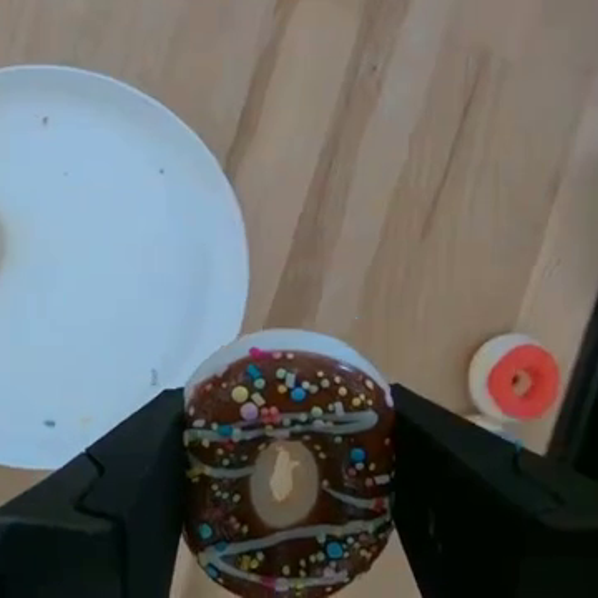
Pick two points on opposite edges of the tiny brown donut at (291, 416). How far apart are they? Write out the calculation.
Physical size ~ 3.4 cm
Edge pixels: (188, 473), (392, 473)
Apparent size = 392 - 188 = 204 px
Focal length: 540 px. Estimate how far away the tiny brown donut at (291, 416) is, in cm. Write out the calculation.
Depth = focal length * physical size / apparent size = 540 * 3.4 / 204 = 9.0 cm
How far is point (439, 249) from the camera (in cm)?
30.1
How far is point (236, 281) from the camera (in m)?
0.274
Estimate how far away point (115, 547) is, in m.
0.059
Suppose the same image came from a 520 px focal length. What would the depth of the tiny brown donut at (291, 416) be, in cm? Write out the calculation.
Depth = focal length * physical size / apparent size = 520 * 3.4 / 204 = 8.7 cm
